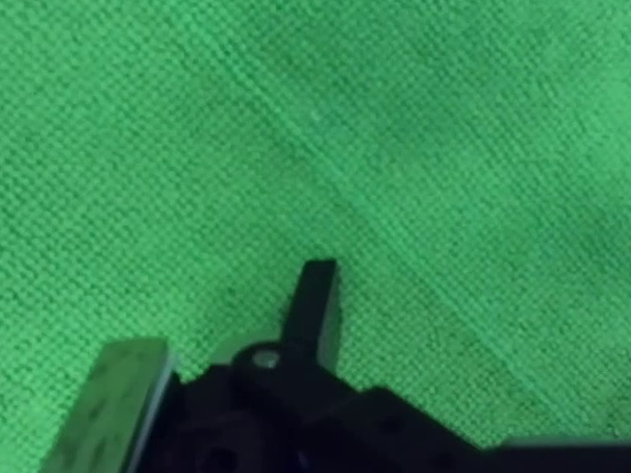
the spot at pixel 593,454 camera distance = 3.7 in
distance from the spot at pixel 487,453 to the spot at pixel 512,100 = 3.4 in
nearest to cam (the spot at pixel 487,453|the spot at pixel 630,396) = The spot at pixel 487,453
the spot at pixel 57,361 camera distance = 6.0 in
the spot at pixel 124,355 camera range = 4.6 in
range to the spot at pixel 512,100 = 5.9 in
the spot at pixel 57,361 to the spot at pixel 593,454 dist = 4.2 in
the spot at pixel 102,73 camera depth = 5.6 in
